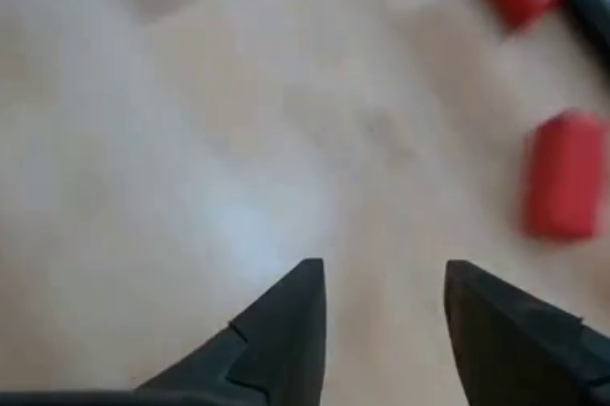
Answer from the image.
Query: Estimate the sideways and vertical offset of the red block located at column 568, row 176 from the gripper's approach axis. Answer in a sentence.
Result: To center the red block located at column 568, row 176 on the tool axis, the gripper moves 10.5 cm right and 3.1 cm down.
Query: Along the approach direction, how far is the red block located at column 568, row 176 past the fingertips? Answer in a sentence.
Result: The axial distance from the jaws to the red block located at column 568, row 176 is 16.1 cm.
